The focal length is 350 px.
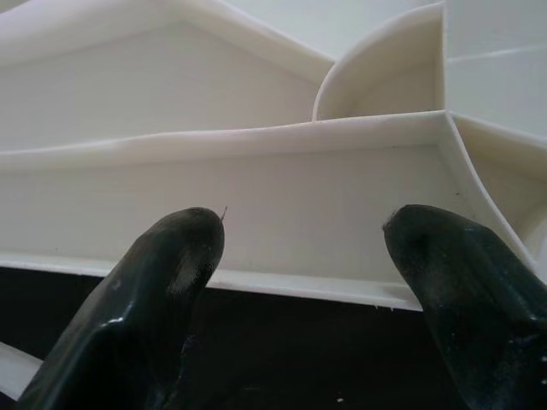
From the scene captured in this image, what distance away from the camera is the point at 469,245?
66 millimetres

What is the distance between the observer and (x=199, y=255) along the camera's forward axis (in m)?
0.09

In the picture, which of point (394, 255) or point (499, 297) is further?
point (394, 255)

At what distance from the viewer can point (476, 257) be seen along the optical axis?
0.214 feet

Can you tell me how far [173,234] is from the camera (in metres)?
0.07

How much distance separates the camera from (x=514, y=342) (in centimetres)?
5.6

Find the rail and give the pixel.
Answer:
(299,196)

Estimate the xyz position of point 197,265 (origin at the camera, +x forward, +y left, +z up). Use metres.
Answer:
(0.087, 0.020, -0.016)

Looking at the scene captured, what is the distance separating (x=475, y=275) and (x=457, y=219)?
13 millimetres

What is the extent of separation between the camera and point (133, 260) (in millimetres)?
65

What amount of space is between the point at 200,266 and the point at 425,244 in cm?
5.6

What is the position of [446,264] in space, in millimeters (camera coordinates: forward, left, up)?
(73, -36, -13)

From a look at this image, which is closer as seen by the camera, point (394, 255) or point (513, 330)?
point (513, 330)

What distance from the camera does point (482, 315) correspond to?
0.06 meters

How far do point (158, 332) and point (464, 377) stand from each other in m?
0.06

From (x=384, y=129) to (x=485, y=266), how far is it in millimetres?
57

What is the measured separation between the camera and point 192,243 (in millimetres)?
81

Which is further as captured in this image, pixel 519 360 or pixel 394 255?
pixel 394 255
